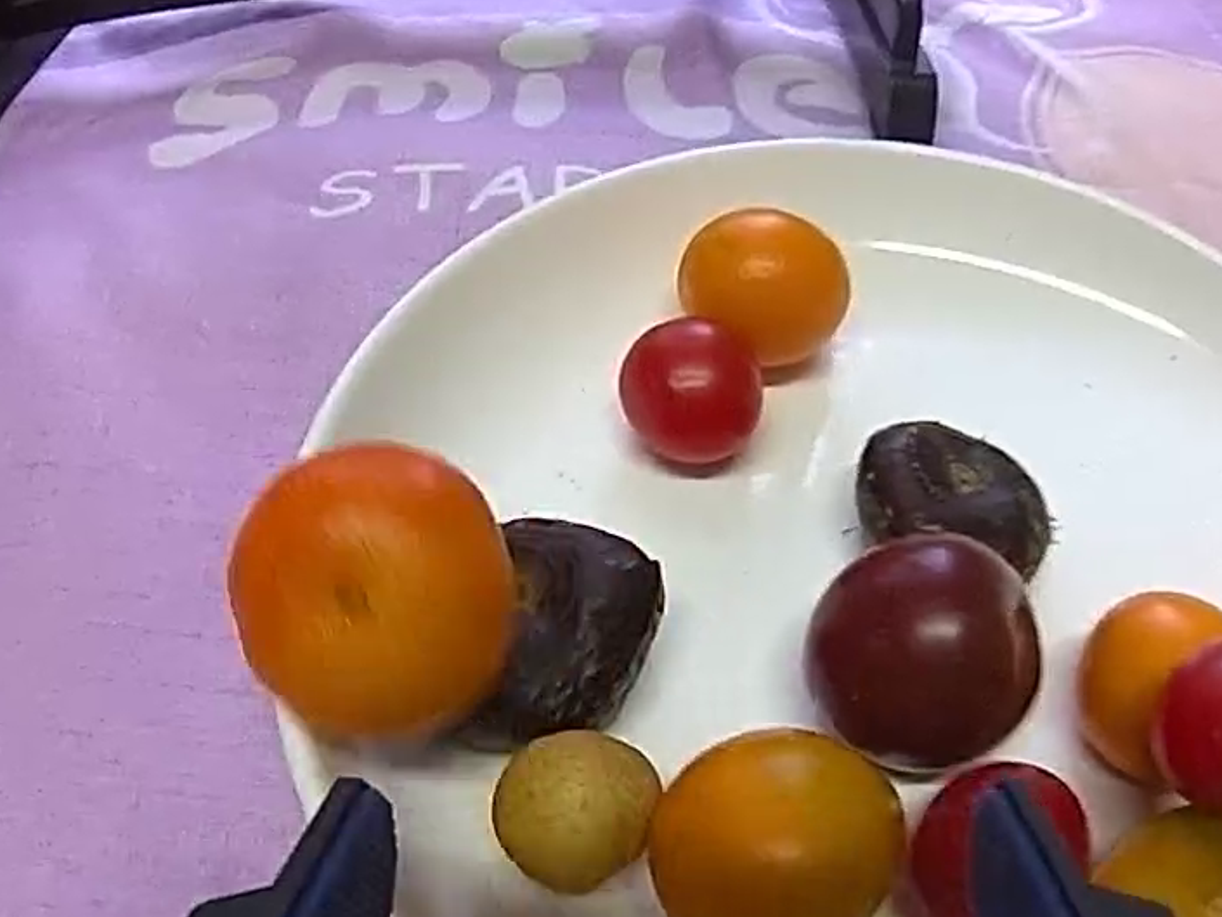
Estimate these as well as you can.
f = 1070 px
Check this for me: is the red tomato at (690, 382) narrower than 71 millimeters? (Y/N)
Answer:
Y
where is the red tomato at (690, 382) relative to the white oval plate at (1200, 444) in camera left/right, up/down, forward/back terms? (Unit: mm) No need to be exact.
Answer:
Left 129 millimeters; up 9 millimeters; back 29 millimeters
